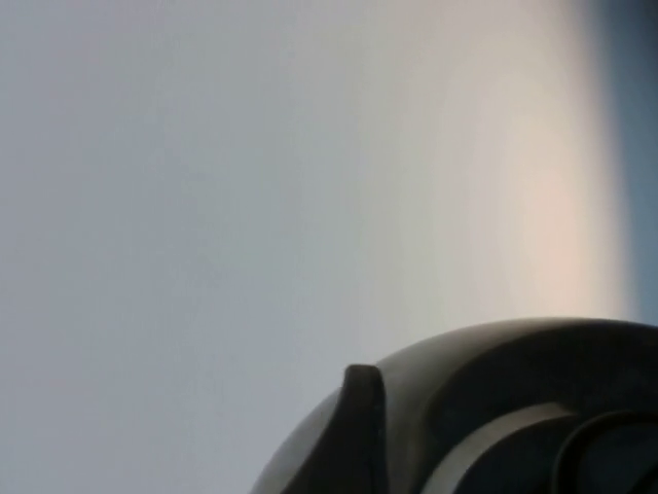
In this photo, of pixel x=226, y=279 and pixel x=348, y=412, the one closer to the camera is pixel x=348, y=412.
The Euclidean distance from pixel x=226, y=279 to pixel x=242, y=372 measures 5 centimetres.
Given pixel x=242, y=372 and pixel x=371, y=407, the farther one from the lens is pixel x=242, y=372.
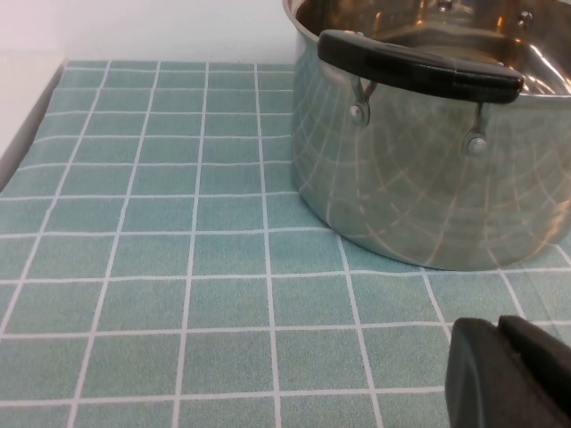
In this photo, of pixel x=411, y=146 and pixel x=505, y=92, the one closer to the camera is pixel x=505, y=92.
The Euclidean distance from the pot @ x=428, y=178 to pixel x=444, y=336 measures 9 centimetres.
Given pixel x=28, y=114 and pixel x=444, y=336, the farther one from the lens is pixel x=28, y=114.
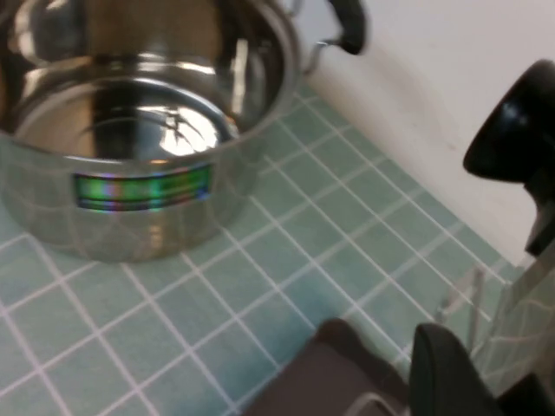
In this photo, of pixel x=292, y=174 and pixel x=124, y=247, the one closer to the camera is pixel x=124, y=247.
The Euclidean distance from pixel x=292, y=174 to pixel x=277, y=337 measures 15 centimetres.
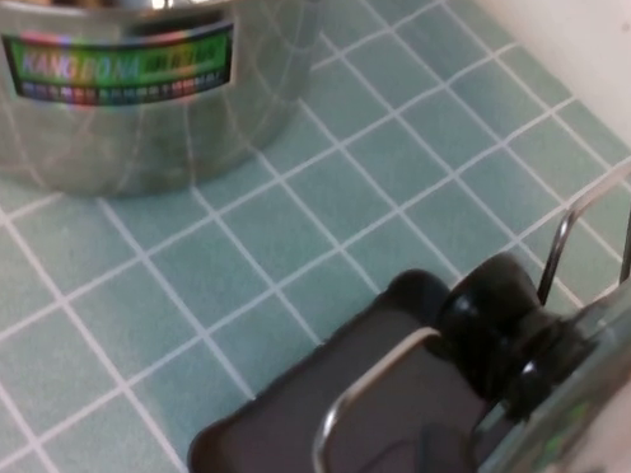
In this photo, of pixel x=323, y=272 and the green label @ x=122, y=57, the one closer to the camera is the green label @ x=122, y=57.
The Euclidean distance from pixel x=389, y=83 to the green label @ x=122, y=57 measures 19 centimetres.
